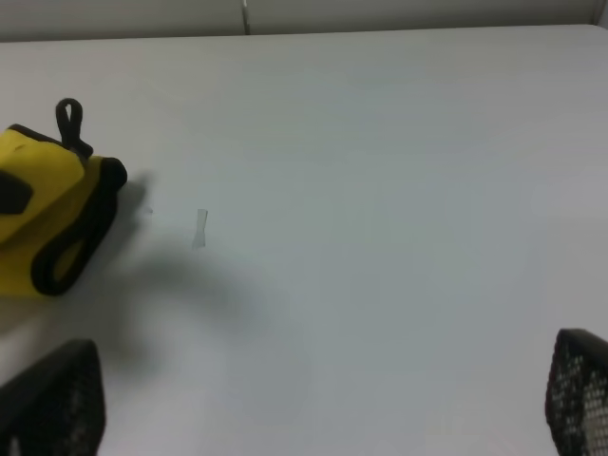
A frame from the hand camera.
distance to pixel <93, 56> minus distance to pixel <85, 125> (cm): 8.4
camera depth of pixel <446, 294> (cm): 40.8
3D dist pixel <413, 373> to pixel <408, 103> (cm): 28.2
